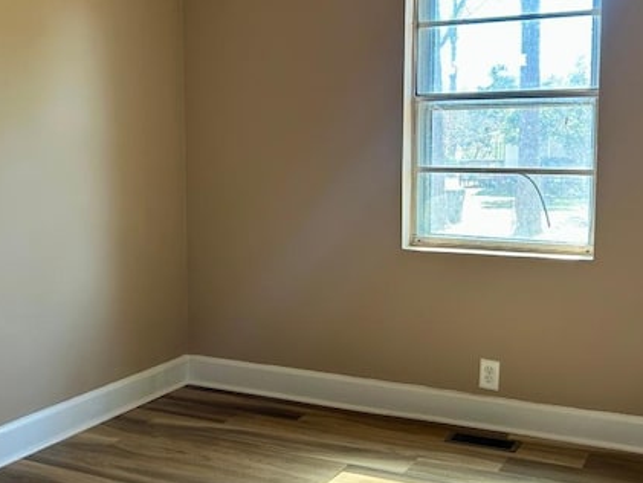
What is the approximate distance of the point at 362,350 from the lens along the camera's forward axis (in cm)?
374

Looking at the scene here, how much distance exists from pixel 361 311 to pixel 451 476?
0.96 meters

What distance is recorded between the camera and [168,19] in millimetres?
3918

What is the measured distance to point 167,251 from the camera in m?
4.01

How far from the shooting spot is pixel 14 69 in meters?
3.07

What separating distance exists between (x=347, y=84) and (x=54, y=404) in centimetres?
185

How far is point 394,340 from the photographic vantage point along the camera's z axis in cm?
367

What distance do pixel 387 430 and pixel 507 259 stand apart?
0.88 meters

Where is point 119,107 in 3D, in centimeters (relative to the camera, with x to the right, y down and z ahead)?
(-90, -60, 364)

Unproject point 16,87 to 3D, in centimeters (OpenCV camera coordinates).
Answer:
(-117, -59, 308)

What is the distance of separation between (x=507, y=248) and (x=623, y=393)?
28.7 inches

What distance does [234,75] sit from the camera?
391 centimetres

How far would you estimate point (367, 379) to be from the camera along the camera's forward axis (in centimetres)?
374

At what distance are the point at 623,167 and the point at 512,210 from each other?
484mm

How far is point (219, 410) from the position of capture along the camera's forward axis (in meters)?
3.75

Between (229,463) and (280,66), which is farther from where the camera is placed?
(280,66)

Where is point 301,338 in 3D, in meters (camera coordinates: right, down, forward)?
(-0.09, 0.46, 3.88)

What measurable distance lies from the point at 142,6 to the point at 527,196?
1.94m

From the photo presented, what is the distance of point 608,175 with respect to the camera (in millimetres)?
3194

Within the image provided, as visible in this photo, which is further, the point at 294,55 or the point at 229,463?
the point at 294,55
